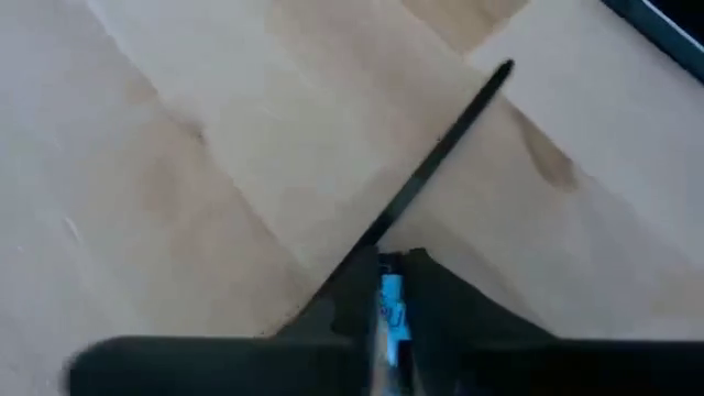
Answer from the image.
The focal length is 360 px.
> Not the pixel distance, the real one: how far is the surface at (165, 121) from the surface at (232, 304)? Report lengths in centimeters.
5.9 centimetres
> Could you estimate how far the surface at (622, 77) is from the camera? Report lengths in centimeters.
11.1 centimetres
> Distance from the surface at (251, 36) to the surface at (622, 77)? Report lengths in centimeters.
11.8 centimetres
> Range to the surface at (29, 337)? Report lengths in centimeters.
9.7 centimetres
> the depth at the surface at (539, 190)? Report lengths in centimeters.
10.5 centimetres
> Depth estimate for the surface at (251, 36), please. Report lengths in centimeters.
11.3 centimetres
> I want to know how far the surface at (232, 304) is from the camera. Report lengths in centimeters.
9.9 centimetres
